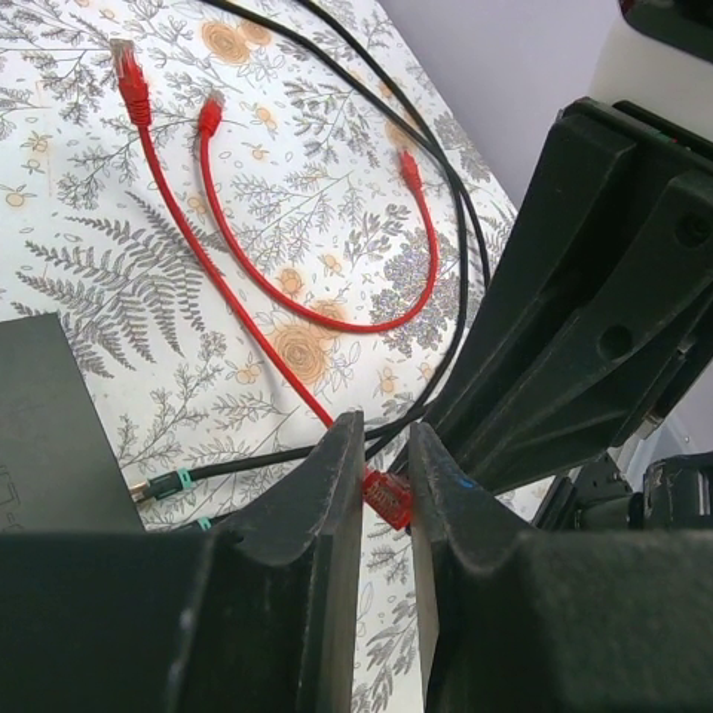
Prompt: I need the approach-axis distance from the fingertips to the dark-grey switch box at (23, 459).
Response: approx. 5 centimeters

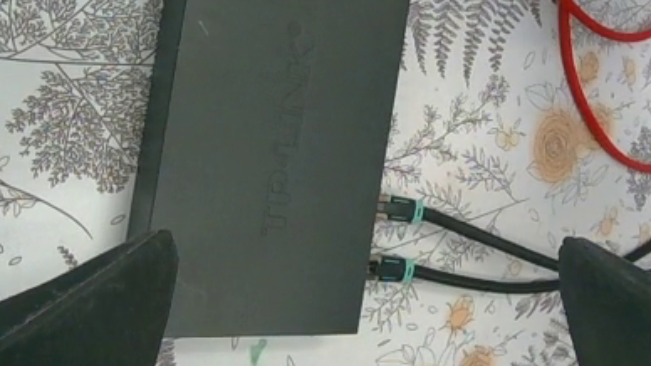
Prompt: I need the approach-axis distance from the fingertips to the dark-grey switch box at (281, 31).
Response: approx. 12 centimeters

